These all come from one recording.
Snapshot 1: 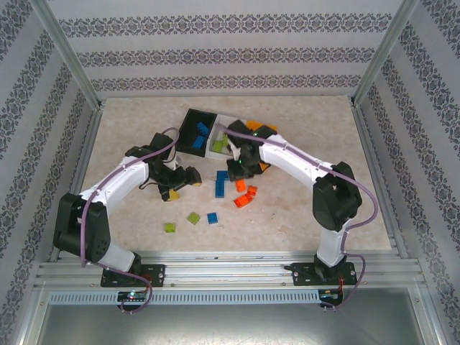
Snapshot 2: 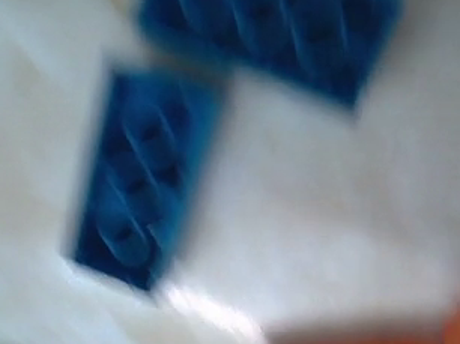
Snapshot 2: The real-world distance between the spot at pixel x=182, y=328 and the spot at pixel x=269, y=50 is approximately 10 cm.
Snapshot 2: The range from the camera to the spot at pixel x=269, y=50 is 16 cm.
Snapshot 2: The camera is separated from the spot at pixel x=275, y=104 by 18 cm.
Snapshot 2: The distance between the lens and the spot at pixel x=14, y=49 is 20 cm.
